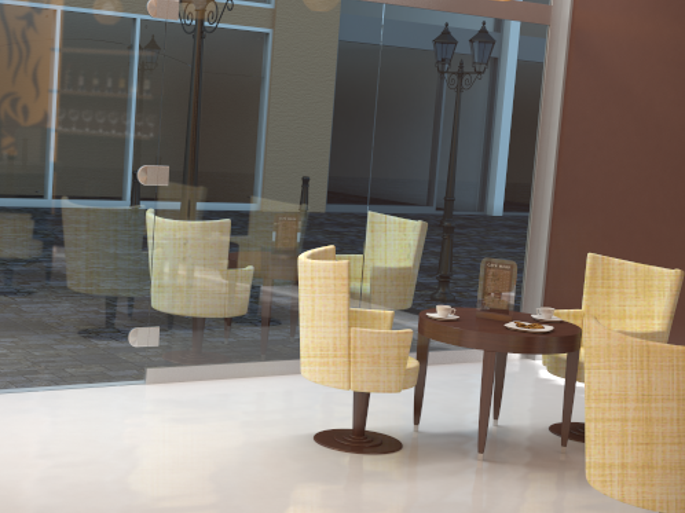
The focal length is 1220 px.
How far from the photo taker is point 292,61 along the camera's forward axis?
7.84 metres

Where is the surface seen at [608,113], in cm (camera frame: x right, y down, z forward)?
(187, -101, 887)

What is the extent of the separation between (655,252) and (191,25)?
3.54 meters

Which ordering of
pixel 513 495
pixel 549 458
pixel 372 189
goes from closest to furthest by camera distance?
pixel 513 495
pixel 549 458
pixel 372 189

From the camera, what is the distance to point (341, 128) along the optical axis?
8144 millimetres

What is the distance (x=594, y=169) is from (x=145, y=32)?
3.55 meters

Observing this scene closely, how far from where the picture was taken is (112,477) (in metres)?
5.56

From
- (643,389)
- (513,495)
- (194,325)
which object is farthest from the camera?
(194,325)

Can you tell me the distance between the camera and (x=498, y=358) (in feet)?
23.5

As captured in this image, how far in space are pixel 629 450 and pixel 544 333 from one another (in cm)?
183

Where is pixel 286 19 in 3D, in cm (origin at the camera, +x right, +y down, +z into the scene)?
(-36, -151, 777)

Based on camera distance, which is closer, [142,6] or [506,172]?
[142,6]

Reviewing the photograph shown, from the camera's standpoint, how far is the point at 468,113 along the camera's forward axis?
879 centimetres

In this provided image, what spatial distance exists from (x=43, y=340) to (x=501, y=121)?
12.4ft

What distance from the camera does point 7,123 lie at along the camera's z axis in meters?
6.75

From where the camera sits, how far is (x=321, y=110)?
8028 millimetres

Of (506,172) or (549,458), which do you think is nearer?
(549,458)

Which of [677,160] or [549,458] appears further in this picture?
[677,160]

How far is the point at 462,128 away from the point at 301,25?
156 cm

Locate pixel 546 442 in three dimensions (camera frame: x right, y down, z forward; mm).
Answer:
(1135, 1040, 6957)

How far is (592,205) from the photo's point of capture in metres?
9.00

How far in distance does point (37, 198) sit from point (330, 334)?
1.97m

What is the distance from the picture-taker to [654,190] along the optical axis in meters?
8.56
